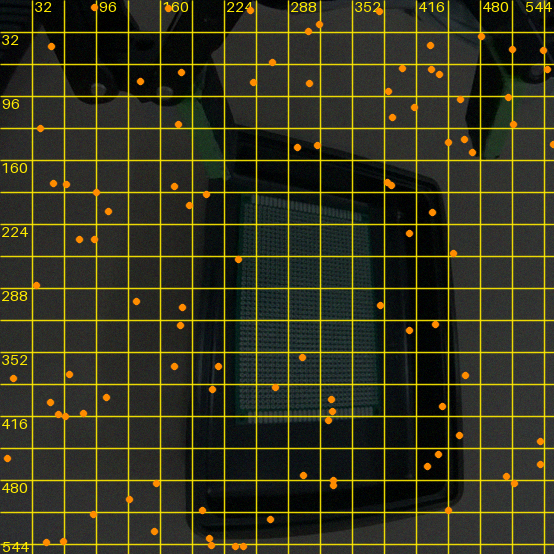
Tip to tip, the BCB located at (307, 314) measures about 120 mm.
